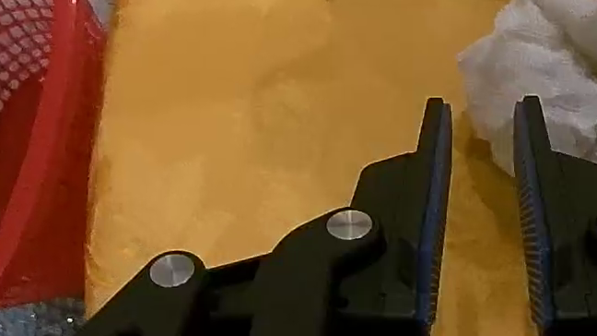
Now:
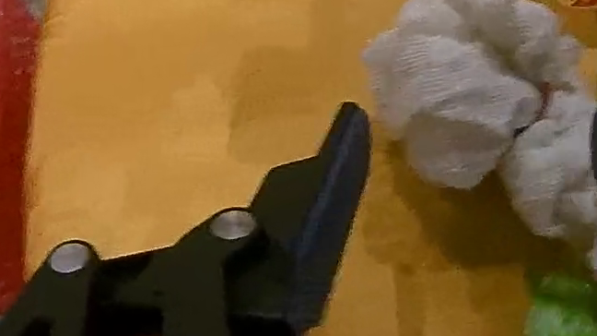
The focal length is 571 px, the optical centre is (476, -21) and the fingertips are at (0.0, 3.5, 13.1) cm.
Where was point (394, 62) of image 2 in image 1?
[493, 66]
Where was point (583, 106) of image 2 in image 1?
out of view
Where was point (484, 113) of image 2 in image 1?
[577, 116]
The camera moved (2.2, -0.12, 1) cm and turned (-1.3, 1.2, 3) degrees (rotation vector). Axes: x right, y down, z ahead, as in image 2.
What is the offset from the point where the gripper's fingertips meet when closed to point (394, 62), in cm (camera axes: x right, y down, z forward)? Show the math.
In image 1: (493, 66)
Lens distortion: small
Corrected for the turn = (493, 66) rotated by (1.3, -1.2, -3) degrees = (485, 52)
Disparity in x = 485 - 394 = 91 px
Pixels from centre = 485 - 476 = 9 px
Depth = (focal length · move right - pixels from centre · move ahead) / disparity = (571 · 2.2 - 9 · 1) / 91 = (1256.2 - 9) / 91 = 1247.2 / 91 = 13.7 cm
Right of the camera = (x - centre x) · depth / focal length = (394 - 476) · 13.7 / 571 = -2.0 cm
Down from the camera = (y - centre y) · depth / focal length = (62 - (-21)) · 13.7 / 571 = 2.0 cm
Offset = (right, down, depth) - fingertips = (-2.0, 2.0, 13.7) - (0.0, 3.5, 13.1) = (-2.0, -1.5, 0.6) cm
Between the fingers? maybe
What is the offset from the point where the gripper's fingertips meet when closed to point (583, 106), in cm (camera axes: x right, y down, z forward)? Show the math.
In image 1: out of view, so can't triangulate
Depth by eye ≈ 14.3 cm
Right of the camera ≈ 2.8 cm
Down from the camera ≈ 3.3 cm
Offset = (right, down, depth) - fingertips = (2.8, 3.3, 14.3) - (0.0, 3.5, 13.1) = (2.8, -0.2, 1.2) cm
Between the fingers? maybe
